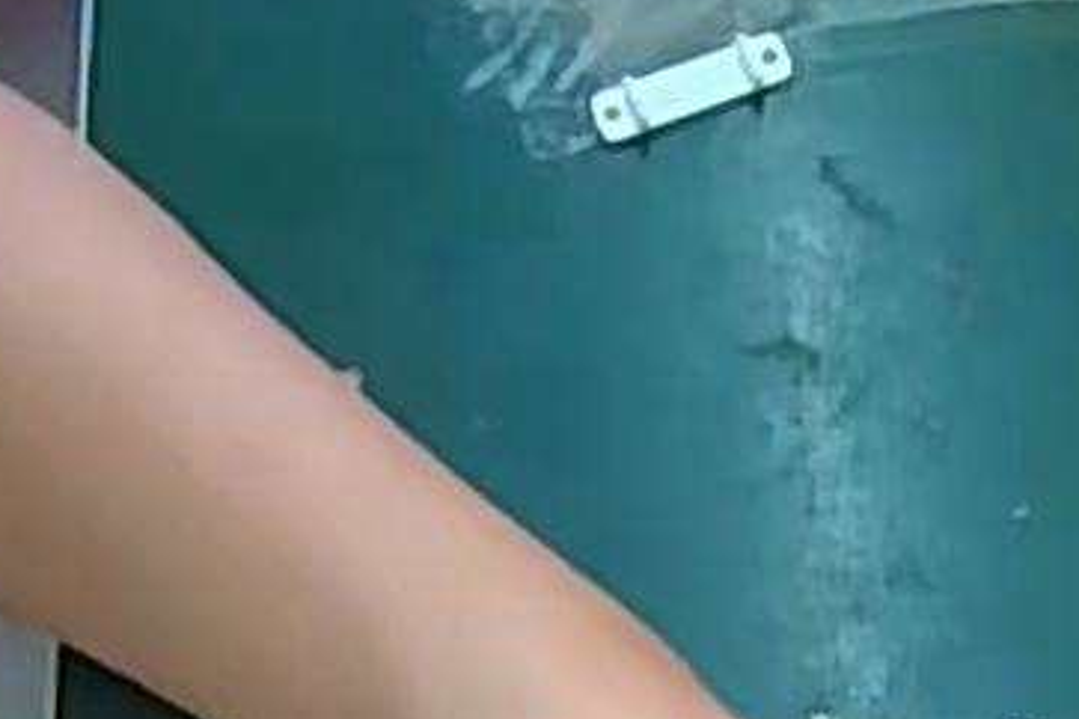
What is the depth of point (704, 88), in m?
0.41
